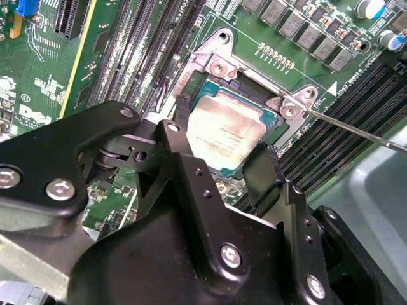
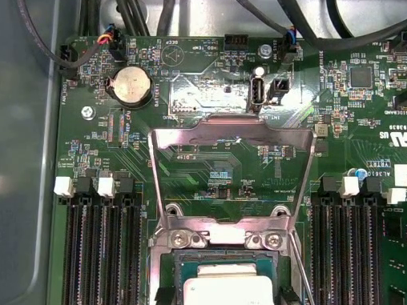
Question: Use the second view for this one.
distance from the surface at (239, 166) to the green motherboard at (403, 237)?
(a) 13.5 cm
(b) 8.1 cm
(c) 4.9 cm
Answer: b

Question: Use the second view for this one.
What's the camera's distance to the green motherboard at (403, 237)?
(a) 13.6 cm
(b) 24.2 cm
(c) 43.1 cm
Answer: a

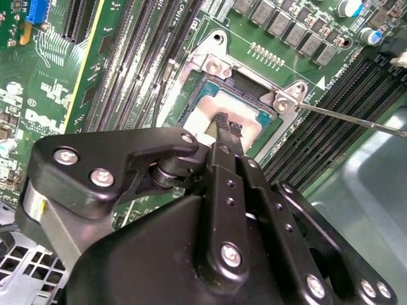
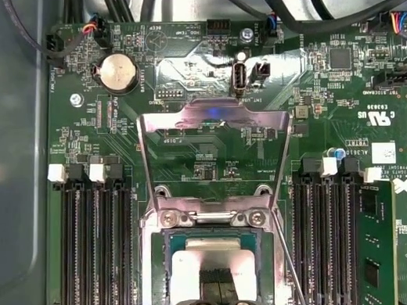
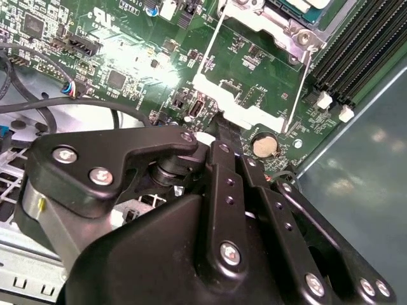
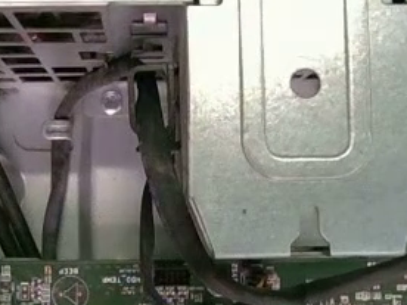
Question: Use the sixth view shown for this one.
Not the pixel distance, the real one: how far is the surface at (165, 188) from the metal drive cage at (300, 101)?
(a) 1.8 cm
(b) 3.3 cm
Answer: b

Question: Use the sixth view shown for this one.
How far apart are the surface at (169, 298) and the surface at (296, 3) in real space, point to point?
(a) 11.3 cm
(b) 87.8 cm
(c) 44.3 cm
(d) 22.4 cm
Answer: a

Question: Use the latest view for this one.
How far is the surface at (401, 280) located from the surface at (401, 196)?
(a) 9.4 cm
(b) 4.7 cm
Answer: a

